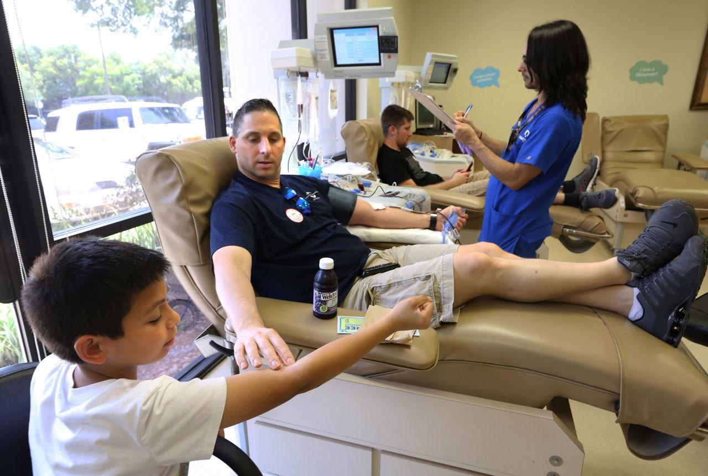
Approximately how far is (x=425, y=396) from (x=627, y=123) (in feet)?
15.3

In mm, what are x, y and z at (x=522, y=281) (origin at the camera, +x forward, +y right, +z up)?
(1316, 520, -135)

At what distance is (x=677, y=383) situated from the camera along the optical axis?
40.0 inches

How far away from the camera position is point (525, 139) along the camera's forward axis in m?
1.66

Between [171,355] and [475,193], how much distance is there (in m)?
2.27

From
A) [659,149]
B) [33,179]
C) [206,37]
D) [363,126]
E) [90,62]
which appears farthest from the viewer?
[659,149]

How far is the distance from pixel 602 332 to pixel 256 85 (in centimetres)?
232

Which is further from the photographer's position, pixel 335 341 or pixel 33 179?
pixel 33 179

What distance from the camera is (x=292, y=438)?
1280 mm

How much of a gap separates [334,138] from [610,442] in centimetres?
249

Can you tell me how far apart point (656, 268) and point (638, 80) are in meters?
4.57

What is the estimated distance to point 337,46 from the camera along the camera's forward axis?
2.06 metres

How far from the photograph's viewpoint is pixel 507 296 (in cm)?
134

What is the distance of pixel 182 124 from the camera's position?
2.06 m

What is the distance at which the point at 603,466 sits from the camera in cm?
148

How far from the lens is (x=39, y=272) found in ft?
2.19

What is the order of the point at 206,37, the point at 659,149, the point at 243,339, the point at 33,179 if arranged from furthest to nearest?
the point at 659,149, the point at 206,37, the point at 33,179, the point at 243,339

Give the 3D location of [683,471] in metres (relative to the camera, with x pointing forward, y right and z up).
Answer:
(1.47, 1.13, -0.80)

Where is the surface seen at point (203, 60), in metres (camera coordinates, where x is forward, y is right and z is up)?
(2.12, -0.75, 0.88)

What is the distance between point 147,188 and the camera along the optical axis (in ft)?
4.23

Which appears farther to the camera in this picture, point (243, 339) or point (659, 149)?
point (659, 149)

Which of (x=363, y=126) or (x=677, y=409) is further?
(x=363, y=126)

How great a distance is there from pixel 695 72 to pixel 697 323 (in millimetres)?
4575
